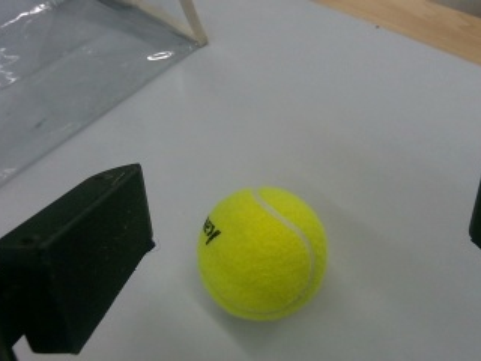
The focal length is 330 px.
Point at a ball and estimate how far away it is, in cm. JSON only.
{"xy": [262, 253], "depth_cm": 14.1}
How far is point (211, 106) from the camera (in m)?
0.28
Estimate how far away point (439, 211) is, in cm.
21.3
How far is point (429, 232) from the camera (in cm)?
20.7
